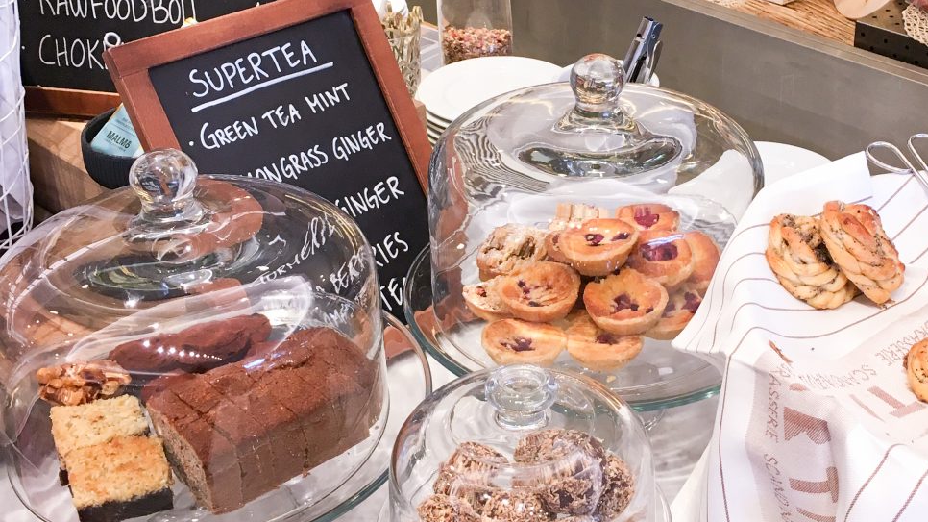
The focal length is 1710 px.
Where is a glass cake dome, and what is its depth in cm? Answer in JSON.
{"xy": [581, 234], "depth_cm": 149.3}
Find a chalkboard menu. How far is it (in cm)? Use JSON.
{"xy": [296, 113], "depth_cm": 164.1}
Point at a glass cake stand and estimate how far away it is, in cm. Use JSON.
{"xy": [626, 380], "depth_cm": 146.5}
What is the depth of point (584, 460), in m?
1.30
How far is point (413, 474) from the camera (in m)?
1.33
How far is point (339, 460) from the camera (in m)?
1.39
